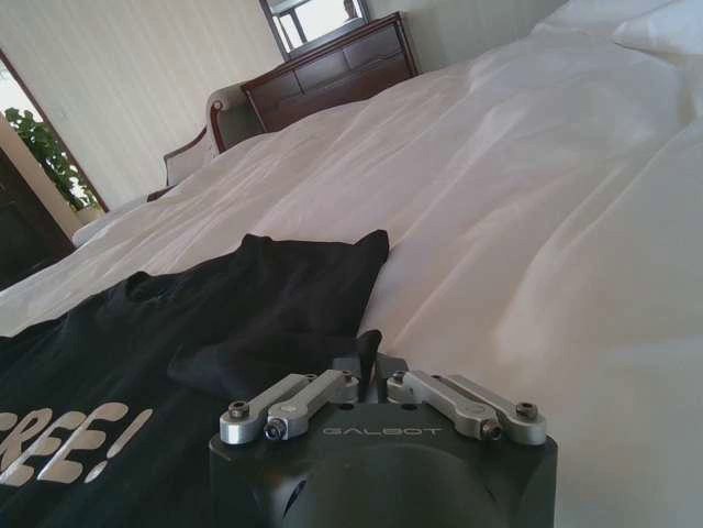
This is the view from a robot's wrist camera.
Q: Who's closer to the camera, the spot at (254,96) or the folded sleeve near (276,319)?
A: the folded sleeve near (276,319)
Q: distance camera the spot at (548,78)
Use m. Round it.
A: 0.57 m
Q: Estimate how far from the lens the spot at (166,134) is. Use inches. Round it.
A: 147 in
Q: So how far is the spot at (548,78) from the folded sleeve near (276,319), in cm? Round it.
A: 51 cm
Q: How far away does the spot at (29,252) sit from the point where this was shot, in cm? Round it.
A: 424 cm
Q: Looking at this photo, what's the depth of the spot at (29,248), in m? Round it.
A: 4.25 m
